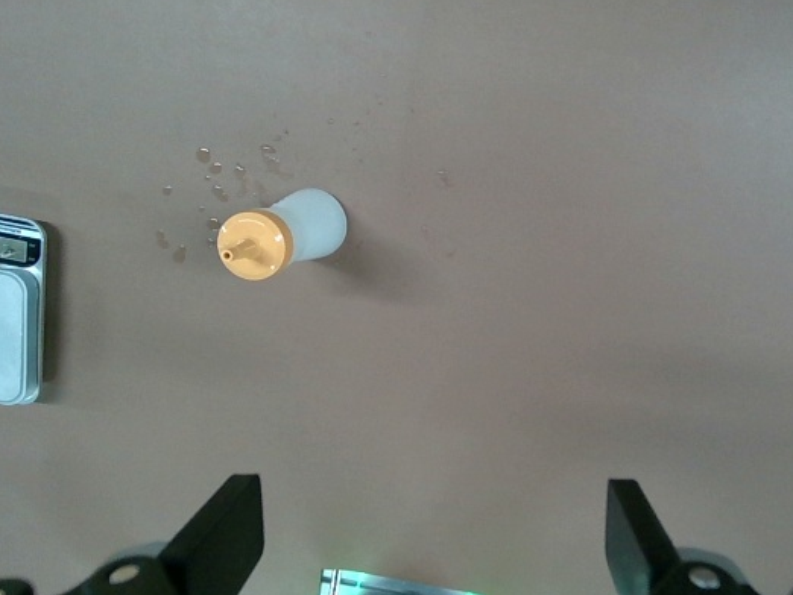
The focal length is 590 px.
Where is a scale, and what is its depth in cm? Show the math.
Position in the image: (15, 240)
Opposite edges: (17, 217), (17, 402)
Span in pixels = 402 - 217 = 185 px
Actual span ≈ 19.5 cm
Depth = focal length * actual span / span in pixels = 590 * 19.5 / 185 = 62.2 cm
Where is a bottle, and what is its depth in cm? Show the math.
Position in the image: (303, 228)
Opposite edges: (271, 207), (292, 261)
Span in pixels = sqrt((292 - 271)^2 + (261 - 207)^2) = 58 px
Actual span ≈ 4.8 cm
Depth = focal length * actual span / span in pixels = 590 * 4.8 / 58 = 48.8 cm
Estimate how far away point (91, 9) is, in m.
0.568
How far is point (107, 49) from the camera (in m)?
0.575
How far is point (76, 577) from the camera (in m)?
0.699
